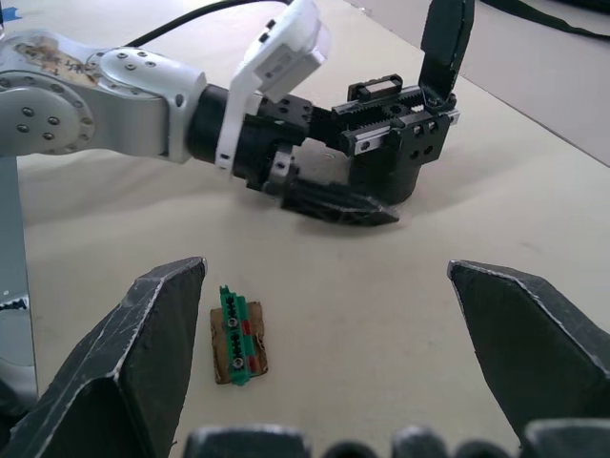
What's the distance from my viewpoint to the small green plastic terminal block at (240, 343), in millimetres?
182

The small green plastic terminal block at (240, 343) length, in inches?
1.8

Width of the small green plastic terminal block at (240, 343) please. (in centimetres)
1.2

